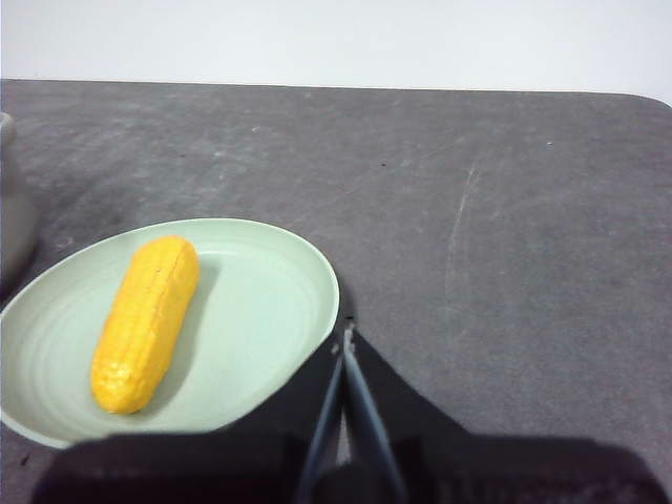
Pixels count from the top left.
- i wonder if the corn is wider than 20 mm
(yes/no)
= Yes
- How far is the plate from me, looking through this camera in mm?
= 316
